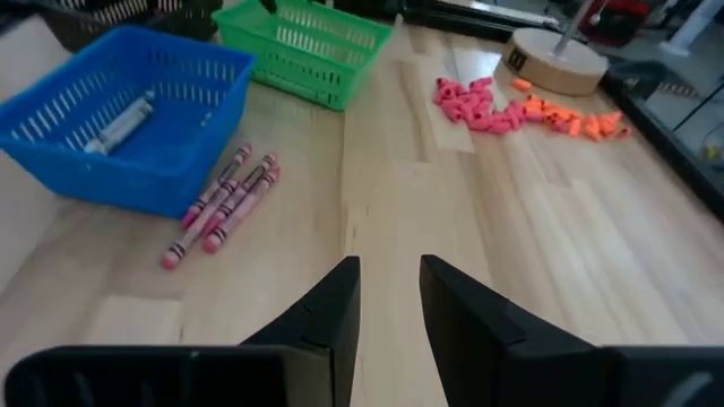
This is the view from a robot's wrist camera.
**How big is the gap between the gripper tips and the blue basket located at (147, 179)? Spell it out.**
Eighteen centimetres.

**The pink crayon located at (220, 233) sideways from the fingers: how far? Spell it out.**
Left ten centimetres.

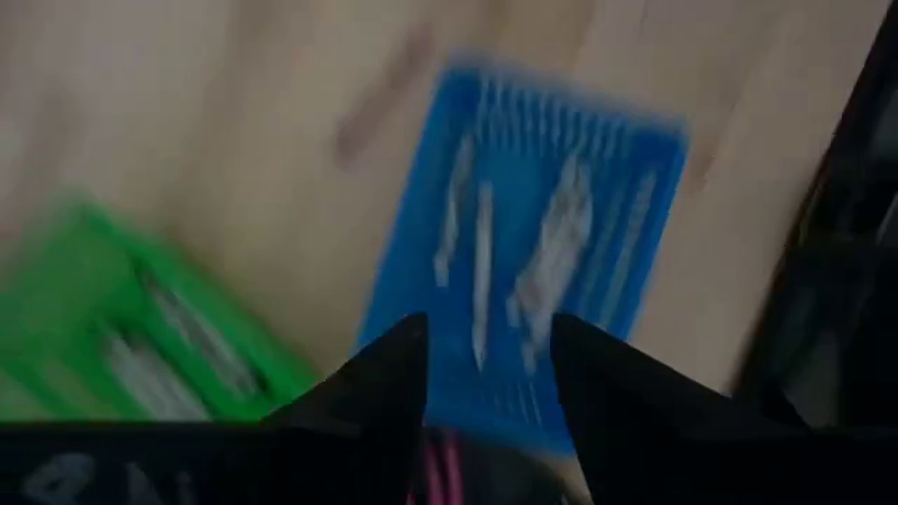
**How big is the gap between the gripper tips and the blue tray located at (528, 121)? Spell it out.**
Sixteen centimetres.

